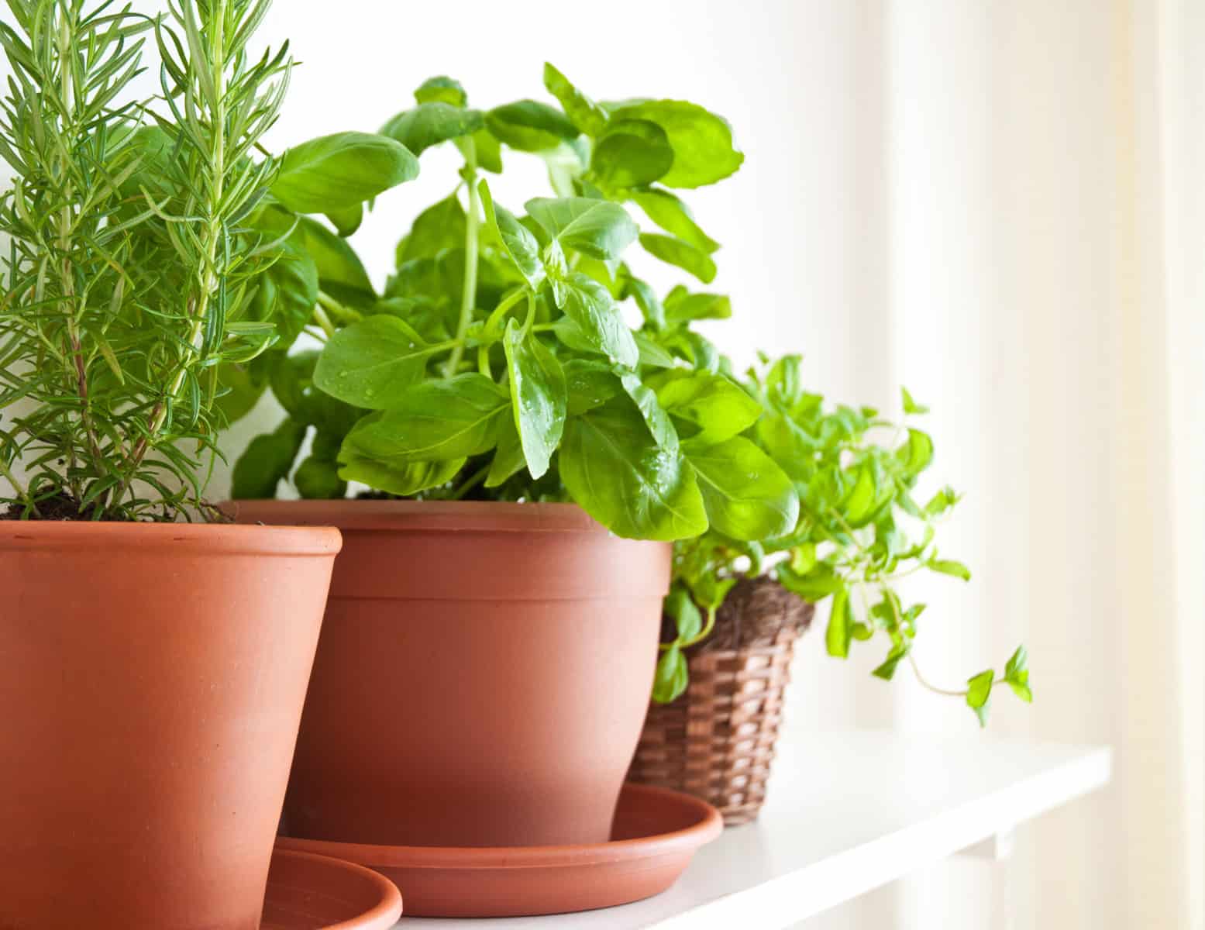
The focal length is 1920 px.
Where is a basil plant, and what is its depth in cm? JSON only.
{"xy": [525, 330], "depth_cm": 65.7}
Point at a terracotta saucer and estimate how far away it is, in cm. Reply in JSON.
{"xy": [545, 867], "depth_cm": 66.6}
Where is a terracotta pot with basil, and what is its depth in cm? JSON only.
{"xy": [501, 476], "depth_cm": 67.1}
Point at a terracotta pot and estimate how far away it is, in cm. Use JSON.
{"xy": [473, 675], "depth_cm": 68.0}
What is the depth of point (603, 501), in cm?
66.5
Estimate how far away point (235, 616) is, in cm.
56.9
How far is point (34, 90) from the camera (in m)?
0.587
